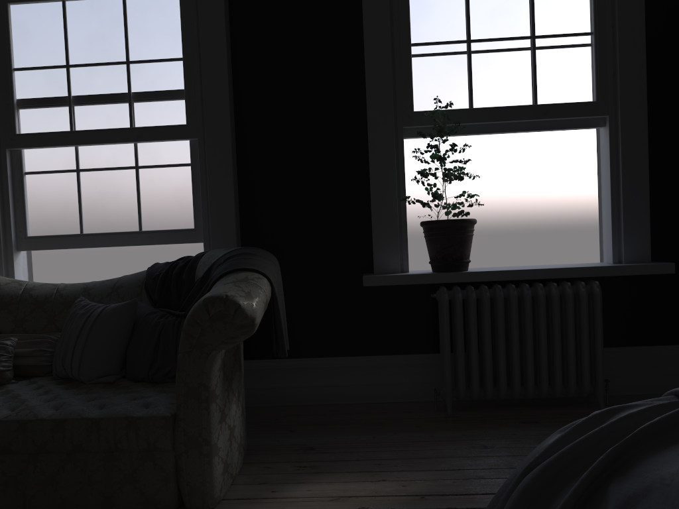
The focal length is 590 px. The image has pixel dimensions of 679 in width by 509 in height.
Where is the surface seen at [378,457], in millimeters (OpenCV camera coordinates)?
(207, 1006, 3088)

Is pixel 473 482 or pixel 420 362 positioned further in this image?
pixel 420 362

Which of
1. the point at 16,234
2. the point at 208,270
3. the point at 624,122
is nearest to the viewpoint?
the point at 208,270

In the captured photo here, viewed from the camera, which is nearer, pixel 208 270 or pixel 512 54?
pixel 208 270

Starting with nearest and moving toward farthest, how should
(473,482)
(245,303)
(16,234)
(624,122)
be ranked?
1. (245,303)
2. (473,482)
3. (624,122)
4. (16,234)

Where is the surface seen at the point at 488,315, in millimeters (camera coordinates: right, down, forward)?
(943, 314, 3724)

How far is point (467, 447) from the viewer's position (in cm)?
318

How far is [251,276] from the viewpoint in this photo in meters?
2.77

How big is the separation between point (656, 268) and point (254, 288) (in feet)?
8.69

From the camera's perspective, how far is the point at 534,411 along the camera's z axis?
3.76m

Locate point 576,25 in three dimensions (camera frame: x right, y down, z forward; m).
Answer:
(1.58, -1.61, 3.92)

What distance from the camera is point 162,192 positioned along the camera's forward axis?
4160 mm

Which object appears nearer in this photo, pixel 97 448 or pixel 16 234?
pixel 97 448

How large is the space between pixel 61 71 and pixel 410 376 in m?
3.25

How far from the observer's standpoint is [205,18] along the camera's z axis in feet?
13.1

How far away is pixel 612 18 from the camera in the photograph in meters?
3.90

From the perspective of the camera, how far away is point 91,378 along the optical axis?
3083mm

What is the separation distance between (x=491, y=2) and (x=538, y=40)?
15.9 inches

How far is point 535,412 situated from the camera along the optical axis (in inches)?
147

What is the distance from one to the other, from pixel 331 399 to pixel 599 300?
6.22ft

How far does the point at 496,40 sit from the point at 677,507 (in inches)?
135

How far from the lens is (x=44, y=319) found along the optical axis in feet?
11.6

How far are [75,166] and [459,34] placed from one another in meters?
2.83
